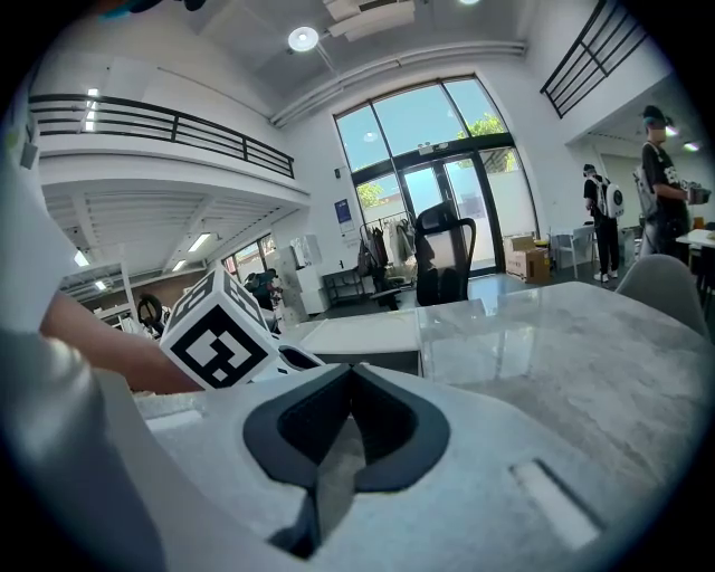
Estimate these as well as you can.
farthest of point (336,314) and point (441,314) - Point (336,314).
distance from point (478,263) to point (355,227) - 2.5 meters.
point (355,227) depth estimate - 3.2 meters.
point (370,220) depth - 3.3 meters.
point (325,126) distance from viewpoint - 2.9 meters.
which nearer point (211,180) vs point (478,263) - Point (211,180).
